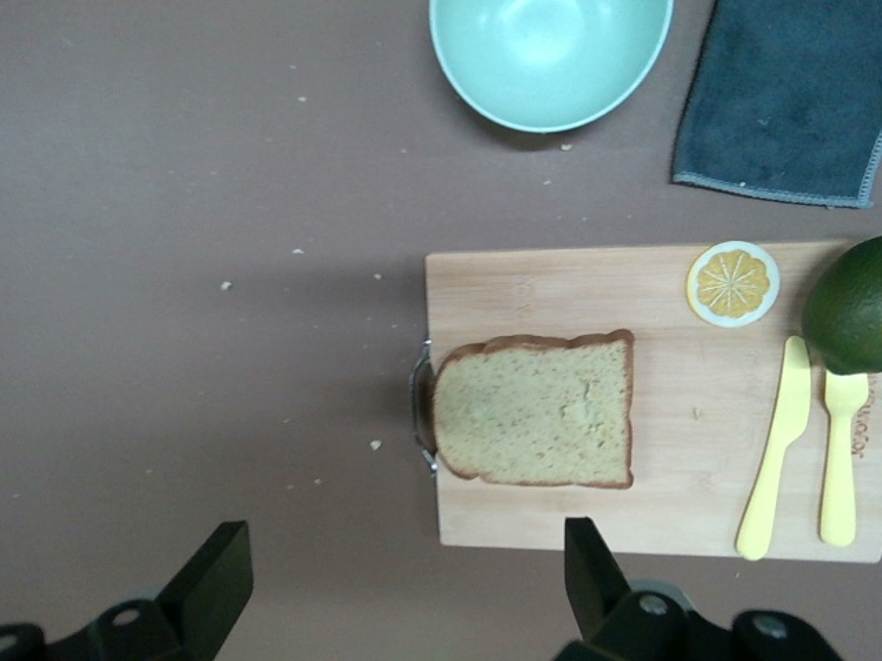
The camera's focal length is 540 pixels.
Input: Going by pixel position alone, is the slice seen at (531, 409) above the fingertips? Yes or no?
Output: Yes
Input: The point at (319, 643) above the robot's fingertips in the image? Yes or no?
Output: No
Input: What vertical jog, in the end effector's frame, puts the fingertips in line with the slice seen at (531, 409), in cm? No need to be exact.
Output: 2 down
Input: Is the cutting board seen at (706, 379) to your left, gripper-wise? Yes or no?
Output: No
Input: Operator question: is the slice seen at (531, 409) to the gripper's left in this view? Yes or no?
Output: No
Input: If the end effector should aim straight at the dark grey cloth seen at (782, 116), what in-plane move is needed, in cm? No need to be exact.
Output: 23 right and 18 up
